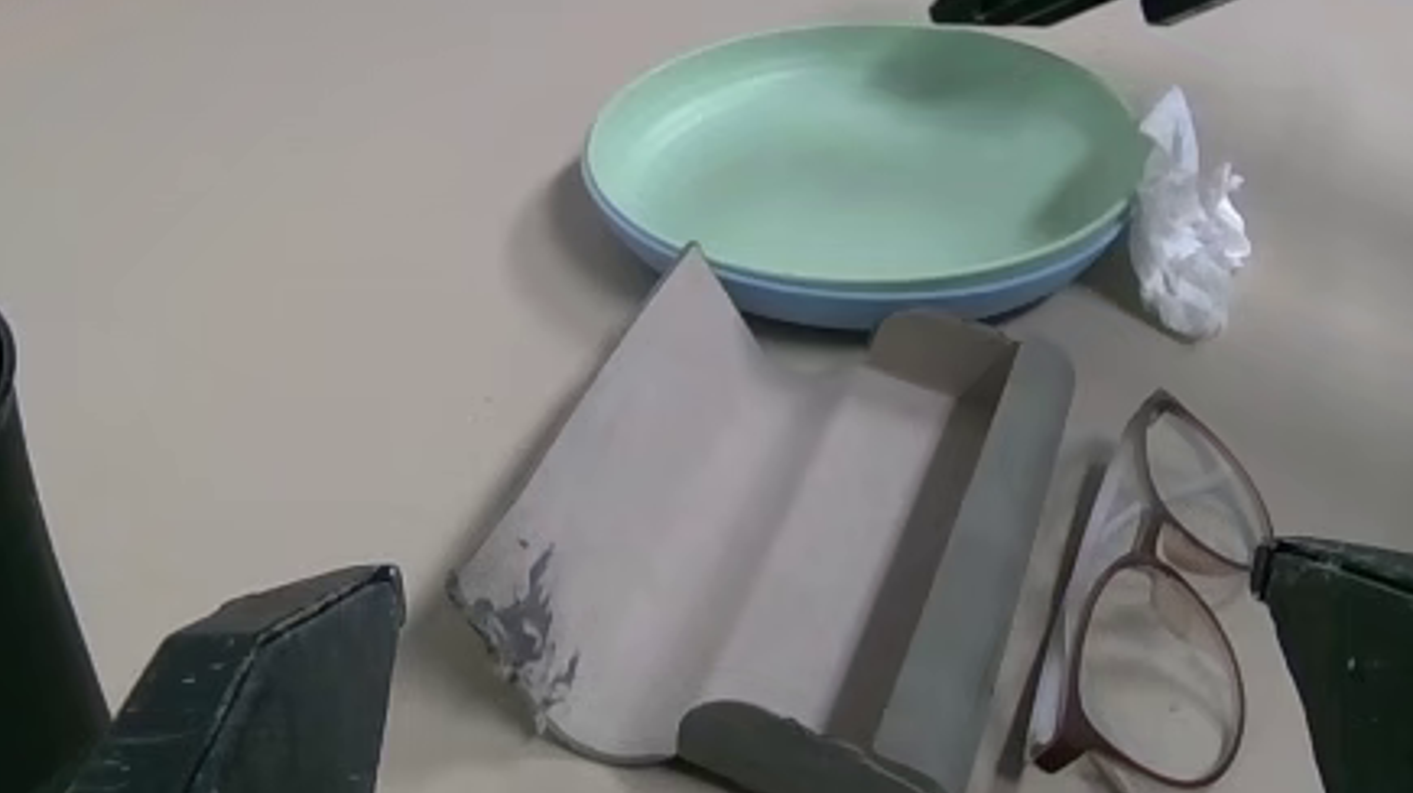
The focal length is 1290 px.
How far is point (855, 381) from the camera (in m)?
0.358
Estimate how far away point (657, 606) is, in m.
0.286
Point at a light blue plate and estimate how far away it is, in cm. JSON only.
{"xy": [768, 290], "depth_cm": 37.5}
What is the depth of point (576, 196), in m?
0.452
